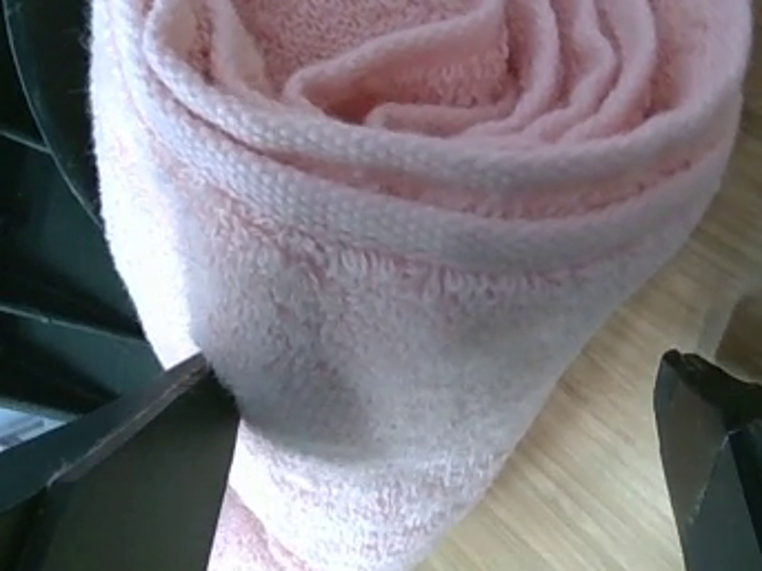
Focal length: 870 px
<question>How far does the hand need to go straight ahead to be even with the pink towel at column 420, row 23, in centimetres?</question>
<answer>~2.1 centimetres</answer>
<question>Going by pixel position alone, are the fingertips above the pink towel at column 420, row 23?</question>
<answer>no</answer>
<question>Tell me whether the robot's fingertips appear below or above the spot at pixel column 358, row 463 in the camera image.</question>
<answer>above</answer>
